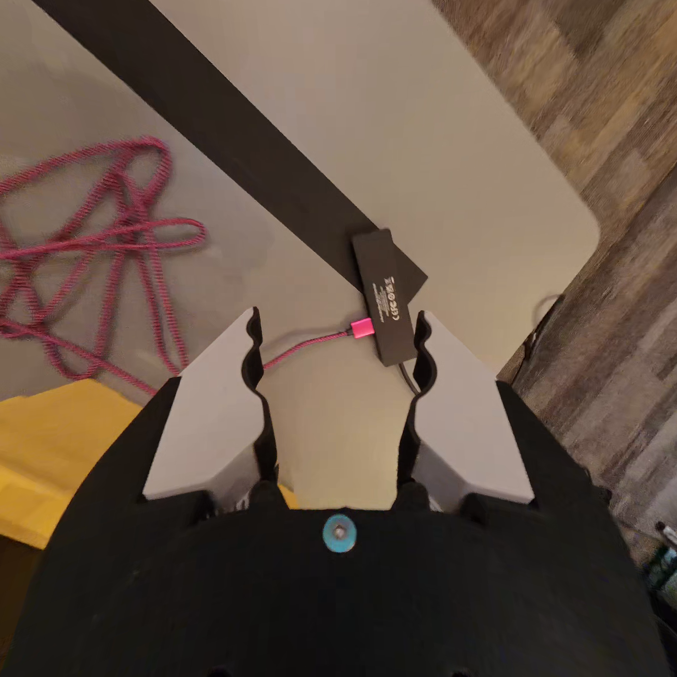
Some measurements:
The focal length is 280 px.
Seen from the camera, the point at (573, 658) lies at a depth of 3.8 cm.
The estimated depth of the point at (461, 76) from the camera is 22.0 cm.
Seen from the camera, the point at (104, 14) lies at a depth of 17.2 cm.
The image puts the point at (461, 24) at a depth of 85.1 cm.
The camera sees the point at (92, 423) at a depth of 16.7 cm.
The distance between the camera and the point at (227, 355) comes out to 9.8 cm.
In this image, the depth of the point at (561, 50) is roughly 92.4 cm.
